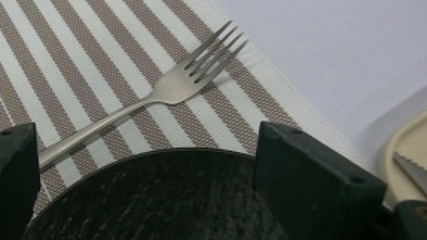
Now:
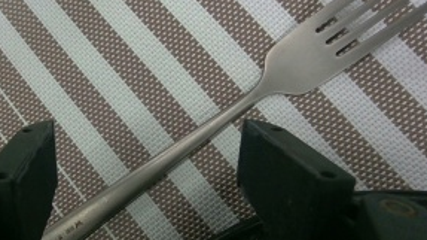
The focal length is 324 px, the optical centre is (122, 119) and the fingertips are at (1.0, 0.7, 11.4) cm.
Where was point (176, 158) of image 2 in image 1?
[92, 134]
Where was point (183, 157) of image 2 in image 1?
[96, 134]
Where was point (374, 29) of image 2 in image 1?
[213, 66]
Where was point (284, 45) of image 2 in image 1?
[167, 75]
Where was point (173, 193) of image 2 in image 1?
[88, 158]
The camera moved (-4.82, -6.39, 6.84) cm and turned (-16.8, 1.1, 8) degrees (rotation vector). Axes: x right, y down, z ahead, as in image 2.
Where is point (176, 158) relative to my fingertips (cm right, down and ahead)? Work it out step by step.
Same point in image 1: (92, 134)
Lens distortion: small
Corrected for the turn = (92, 134) rotated by (16.8, -1.1, -8) degrees = (80, 42)
Shift in y = 42 - 158 = -116 px
Pixels from centre = 42 - 119 = -77 px
Depth = (focal length * move down - pixels from centre * move ahead) / shift = (324 * (-6.39) - (-77) * 6.84) / (-116) = (-2070.36 - (-526.68)) / (-116) = -1543.68 / (-116) = 13.3 cm
Right of the camera = (x - centre x) * depth / focal length = (176 - 122) * 13.3 / 324 = 2.2 cm
Down from the camera = (y - centre y) * depth / focal length = (158 - 119) * 13.3 / 324 = 1.6 cm
Offset = (right, down, depth) - fingertips = (2.2, 1.6, 13.3) - (1.0, 0.7, 11.4) = (1.2, 0.9, 1.9) cm
If I closed now, would that point be between the fingertips? no
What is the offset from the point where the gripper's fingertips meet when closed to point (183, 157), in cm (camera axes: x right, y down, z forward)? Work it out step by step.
Same point in image 1: (96, 134)
Lens distortion: small
Corrected for the turn = (96, 134) rotated by (16.8, -1.1, -8) degrees = (84, 42)
Shift in y = 42 - 157 = -115 px
Pixels from centre = 42 - 119 = -77 px
Depth = (focal length * move down - pixels from centre * move ahead) / shift = (324 * (-6.39) - (-77) * 6.84) / (-115) = (-2070.36 - (-526.68)) / (-115) = -1543.68 / (-115) = 13.4 cm
Right of the camera = (x - centre x) * depth / focal length = (183 - 122) * 13.4 / 324 = 2.5 cm
Down from the camera = (y - centre y) * depth / focal length = (157 - 119) * 13.4 / 324 = 1.6 cm
Offset = (right, down, depth) - fingertips = (2.5, 1.6, 13.4) - (1.0, 0.7, 11.4) = (1.5, 0.9, 2.0) cm
If I closed now, would that point be between the fingertips? no
